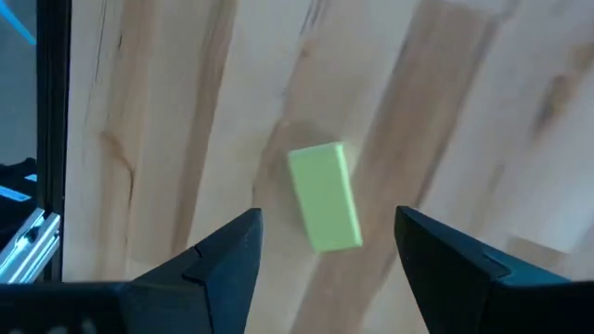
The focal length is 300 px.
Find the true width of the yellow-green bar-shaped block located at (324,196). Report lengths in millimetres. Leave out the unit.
32
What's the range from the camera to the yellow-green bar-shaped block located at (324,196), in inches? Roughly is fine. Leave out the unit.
7
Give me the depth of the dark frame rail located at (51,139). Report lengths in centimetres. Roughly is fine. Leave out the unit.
20
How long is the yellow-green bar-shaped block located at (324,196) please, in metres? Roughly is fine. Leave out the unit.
0.07
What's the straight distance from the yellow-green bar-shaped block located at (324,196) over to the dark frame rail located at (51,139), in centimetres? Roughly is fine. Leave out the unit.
18
